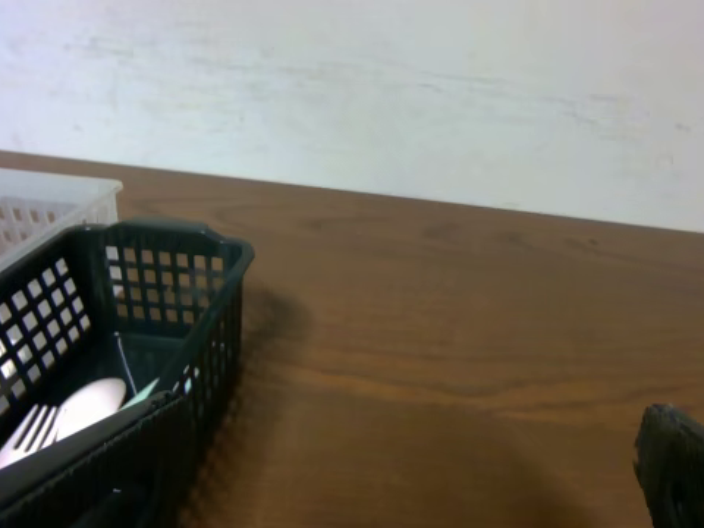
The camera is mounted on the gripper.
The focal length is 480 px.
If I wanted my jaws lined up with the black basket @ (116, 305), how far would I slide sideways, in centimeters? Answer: left 21.2 cm
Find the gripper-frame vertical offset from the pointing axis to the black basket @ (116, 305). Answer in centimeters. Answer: down 9.8 cm
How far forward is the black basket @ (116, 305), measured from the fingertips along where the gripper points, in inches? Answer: 8.7 in
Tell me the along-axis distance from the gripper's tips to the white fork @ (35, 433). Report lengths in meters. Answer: 0.129 m
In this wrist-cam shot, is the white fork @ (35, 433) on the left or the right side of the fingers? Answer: left
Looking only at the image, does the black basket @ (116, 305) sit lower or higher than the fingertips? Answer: higher
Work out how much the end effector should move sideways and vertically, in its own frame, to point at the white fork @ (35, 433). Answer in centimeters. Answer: left 21.3 cm, down 12.8 cm
